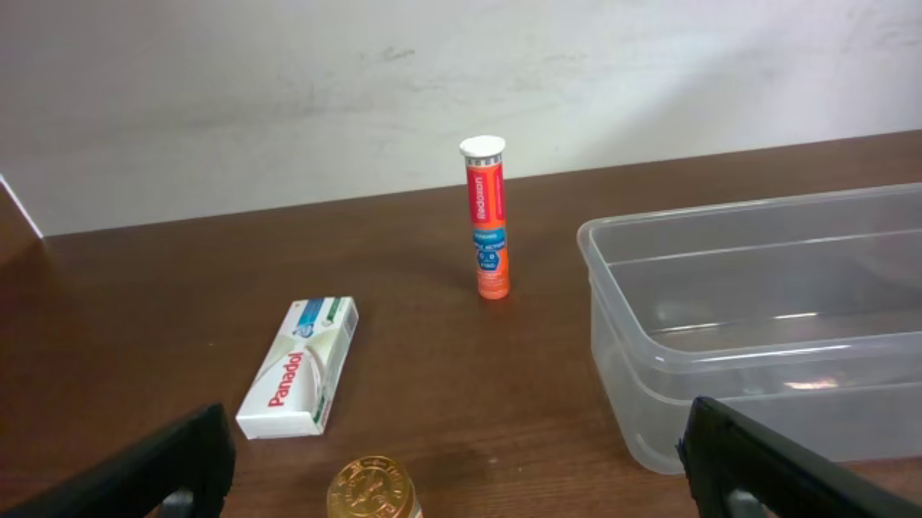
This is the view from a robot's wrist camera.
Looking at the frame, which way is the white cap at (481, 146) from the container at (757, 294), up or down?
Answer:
up
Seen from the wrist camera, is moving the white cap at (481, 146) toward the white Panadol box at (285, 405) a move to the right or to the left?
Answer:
left
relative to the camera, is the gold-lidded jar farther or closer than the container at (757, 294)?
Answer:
closer
